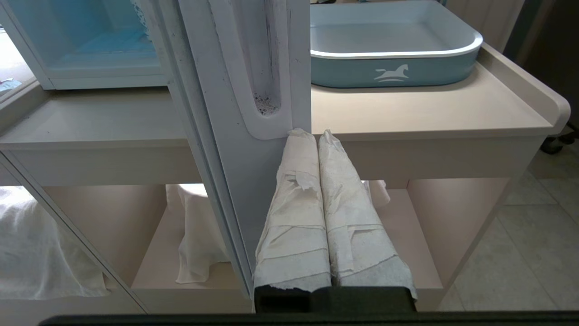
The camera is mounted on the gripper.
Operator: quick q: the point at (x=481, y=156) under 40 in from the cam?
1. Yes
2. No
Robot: 1
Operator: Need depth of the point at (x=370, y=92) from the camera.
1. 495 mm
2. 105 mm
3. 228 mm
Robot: 1
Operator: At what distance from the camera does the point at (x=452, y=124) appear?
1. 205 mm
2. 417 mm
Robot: 2
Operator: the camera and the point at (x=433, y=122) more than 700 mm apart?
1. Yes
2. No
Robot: 2
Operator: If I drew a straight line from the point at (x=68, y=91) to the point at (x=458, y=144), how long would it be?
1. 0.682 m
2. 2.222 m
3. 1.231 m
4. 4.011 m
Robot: 1
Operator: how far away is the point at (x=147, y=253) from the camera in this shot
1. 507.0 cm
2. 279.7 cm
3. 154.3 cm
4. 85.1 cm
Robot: 4
